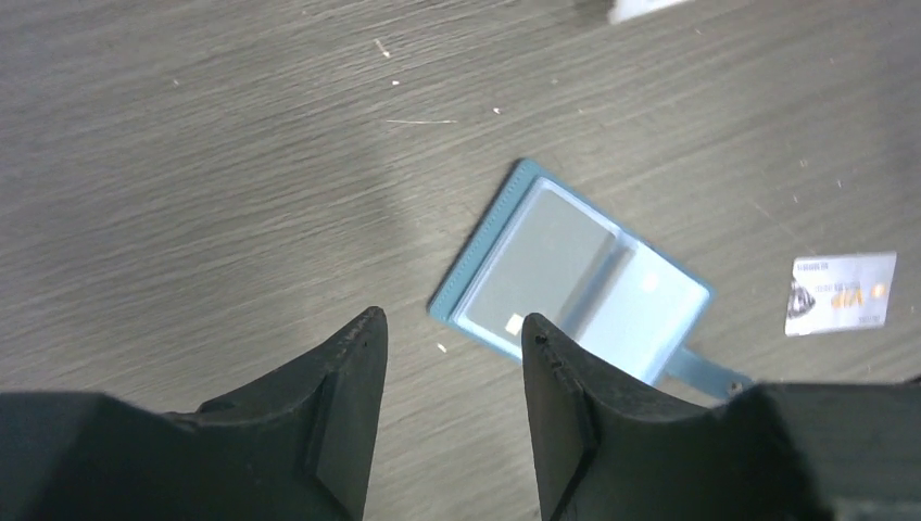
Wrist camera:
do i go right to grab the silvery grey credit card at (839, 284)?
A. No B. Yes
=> B. Yes
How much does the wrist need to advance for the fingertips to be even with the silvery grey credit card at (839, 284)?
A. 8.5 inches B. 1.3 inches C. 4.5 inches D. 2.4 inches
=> C. 4.5 inches
